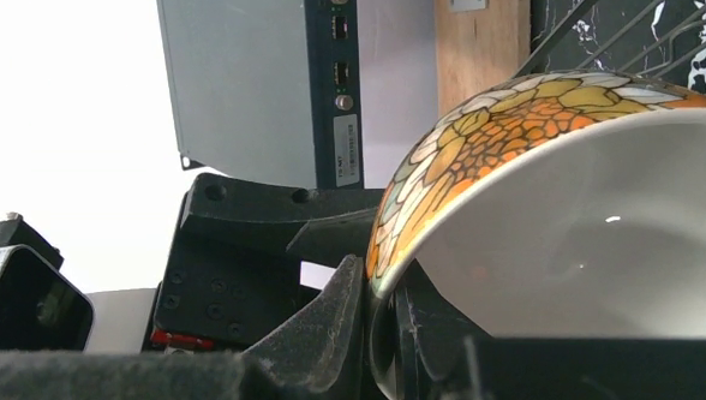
<question>What's the additional depth of the point at (390, 55) compared with the point at (325, 90) in centimeters?</question>
<answer>The distance from the camera to the point at (390, 55) exceeds that to the point at (325, 90) by 36.0 centimetres.</answer>
<question>What's the additional depth of the point at (70, 155) compared with the point at (215, 127) in centimeters?</question>
<answer>The distance from the camera to the point at (70, 155) exceeds that to the point at (215, 127) by 17.7 centimetres.</answer>
<question>What's the additional depth of the point at (201, 135) compared with the point at (208, 237) in centimeters?</question>
<answer>The distance from the camera to the point at (201, 135) exceeds that to the point at (208, 237) by 32.0 centimetres.</answer>
<question>What is the distance between the camera and the point at (532, 114) in centimeters?</question>
<answer>The distance from the camera to the point at (532, 114) is 11.2 centimetres.</answer>
<question>Find the distance between the point at (390, 55) and the point at (325, 90). Report lengths in centimeters.</question>
<answer>The point at (390, 55) and the point at (325, 90) sit about 38.7 centimetres from each other.</answer>
<question>Determine the distance from the point at (532, 114) to the point at (201, 135). Report lengths in centimeters.</question>
<answer>Taking depth into account, the point at (532, 114) and the point at (201, 135) are 44.9 centimetres apart.</answer>
